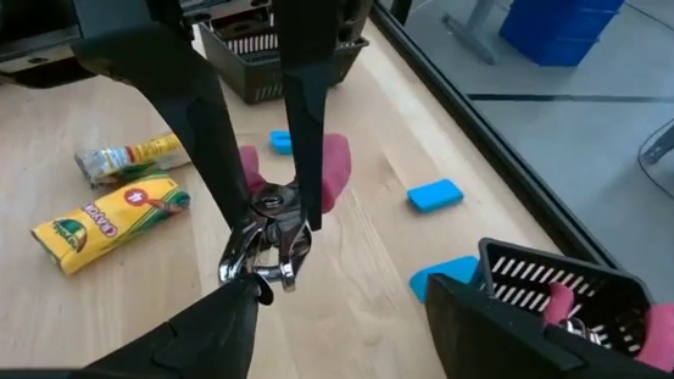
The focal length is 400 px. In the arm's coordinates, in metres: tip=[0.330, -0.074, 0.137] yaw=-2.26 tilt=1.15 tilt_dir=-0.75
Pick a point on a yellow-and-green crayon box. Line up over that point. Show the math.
Yellow-and-green crayon box: pixel (82, 235)
Where the gripper would land: below the image
Error right in the image: about -0.135 m
Error up in the image: about 0.104 m
Image right, in the arm's axes = (cos(yaw), sin(yaw)) = (cos(-2.26), sin(-2.26)) = (-0.636, -0.772)
Image up, in the arm's axes = (-sin(yaw), cos(yaw)) = (0.772, -0.636)
Move = error right * image right + error up * image up = -0.135 * (-0.636, -0.772) + 0.104 * (0.772, -0.636) = (0.166, 0.038) m
Target = tip + move = (0.330, -0.074) + (0.166, 0.038) = (0.496, -0.036) m
Distance to move = sqrt(0.166^2 + 0.038^2) = 0.170 m
Lined up to begin with (within 0.02 m)? 0.170 >= 0.02, so no
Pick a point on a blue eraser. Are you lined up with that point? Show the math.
Blue eraser: pixel (439, 194)
Where the gripper would land: below the image
Error right in the image: about 0.126 m
Error up in the image: about 0.197 m
Image right, in the arm's axes = (cos(yaw), sin(yaw)) = (cos(-2.26), sin(-2.26)) = (-0.636, -0.772)
Image up, in the arm's axes = (-sin(yaw), cos(yaw)) = (0.772, -0.636)
Move = error right * image right + error up * image up = 0.126 * (-0.636, -0.772) + 0.197 * (0.772, -0.636) = (0.072, -0.223) m
Target = tip + move = (0.330, -0.074) + (0.072, -0.223) = (0.402, -0.297) m
Distance to move = sqrt(0.072^2 + (-0.223)^2) = 0.234 m
Lined up (within 0.02 m)? 0.234 >= 0.02, so no
